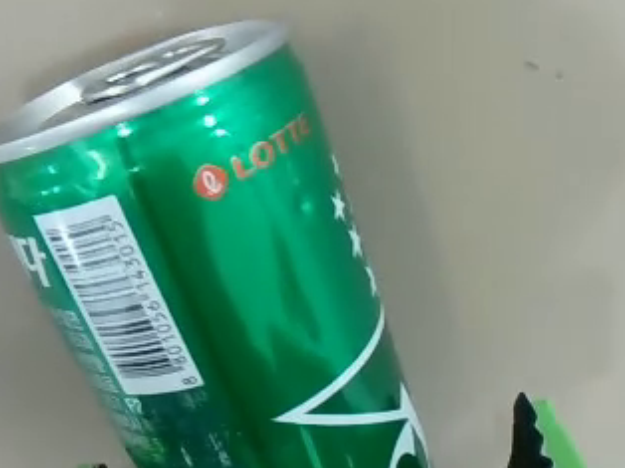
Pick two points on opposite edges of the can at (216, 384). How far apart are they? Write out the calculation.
Actual span ≈ 5.0 cm
Edges: (116, 424), (385, 318)
Apparent span = sqrt((385 - 116)^2 + (424 - 318)^2) = 289 px
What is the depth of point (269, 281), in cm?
10.4
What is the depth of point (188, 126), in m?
0.10
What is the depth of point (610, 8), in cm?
14.8
